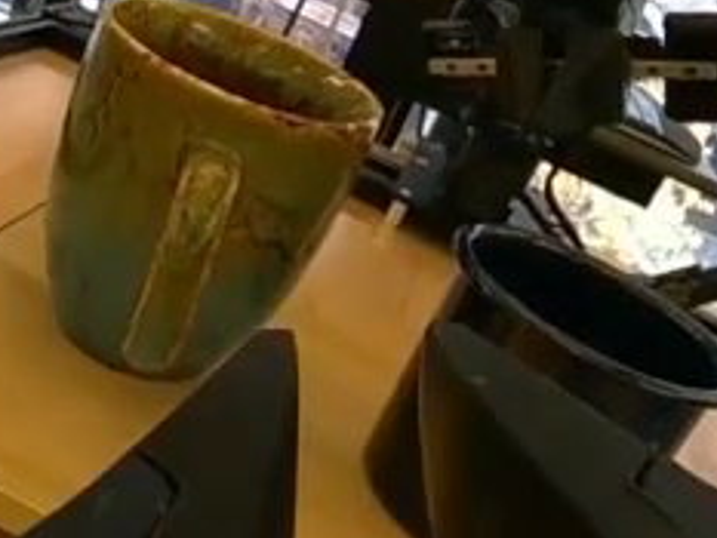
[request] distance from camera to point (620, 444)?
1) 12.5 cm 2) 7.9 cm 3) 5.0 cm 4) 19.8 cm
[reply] 2
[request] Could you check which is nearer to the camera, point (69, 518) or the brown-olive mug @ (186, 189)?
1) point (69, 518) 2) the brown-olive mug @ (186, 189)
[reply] 1
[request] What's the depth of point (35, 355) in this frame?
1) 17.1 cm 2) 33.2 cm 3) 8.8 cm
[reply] 2
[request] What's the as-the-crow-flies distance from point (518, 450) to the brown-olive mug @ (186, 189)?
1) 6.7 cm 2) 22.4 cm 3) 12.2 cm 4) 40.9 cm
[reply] 2
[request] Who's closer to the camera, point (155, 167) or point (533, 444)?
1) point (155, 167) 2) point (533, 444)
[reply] 2
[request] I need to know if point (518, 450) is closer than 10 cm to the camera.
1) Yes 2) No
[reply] 1
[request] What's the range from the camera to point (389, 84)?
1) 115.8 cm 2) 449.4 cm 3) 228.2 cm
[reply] 1
